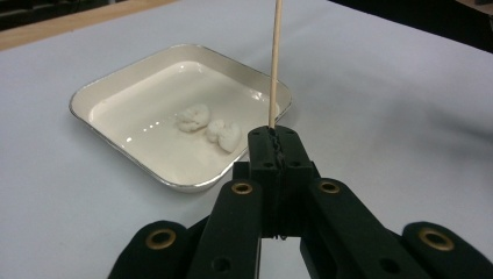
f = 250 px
Give an estimate of the overall length of the white marshmallow at x=194, y=117. (Unit: millimetres) A rough figure will do. Format: JSON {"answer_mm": 29}
the white marshmallow at x=194, y=117, width
(Unit: millimetres) A rough figure will do. Format: JSON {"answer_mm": 20}
How far does the white marshmallow at x=194, y=117 lie from the point of view of this shot, in millimetres? A rough figure will do. Format: JSON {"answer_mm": 210}
